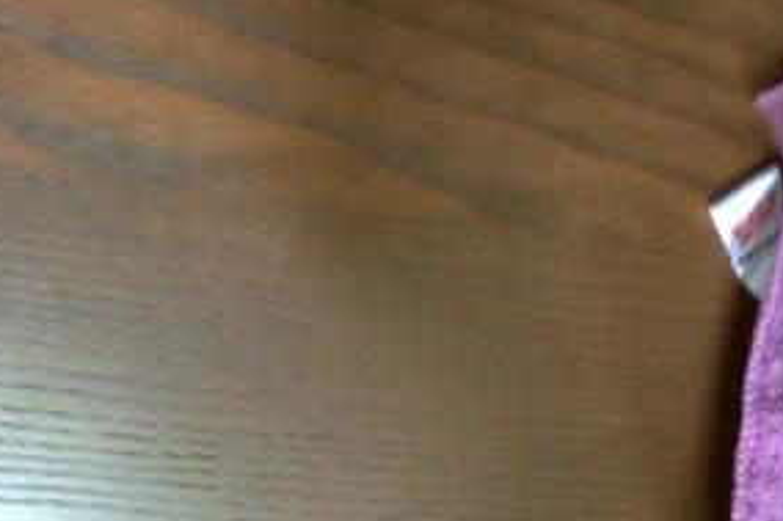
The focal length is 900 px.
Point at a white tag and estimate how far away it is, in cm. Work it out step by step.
Location: (751, 205)
Opposite edges: (748, 180), (748, 288)
Apparent span = 288 - 180 = 108 px
Real span ~ 2.7 cm
Depth = focal length * real span / apparent span = 900 * 2.7 / 108 = 22.5 cm
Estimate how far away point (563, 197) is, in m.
0.210
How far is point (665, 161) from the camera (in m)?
0.217
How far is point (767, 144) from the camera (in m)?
0.225
